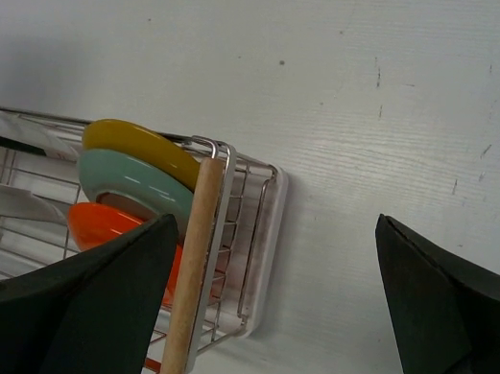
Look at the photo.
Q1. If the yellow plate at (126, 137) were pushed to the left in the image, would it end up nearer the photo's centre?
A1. No.

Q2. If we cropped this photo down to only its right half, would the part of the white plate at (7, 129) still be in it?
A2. No.

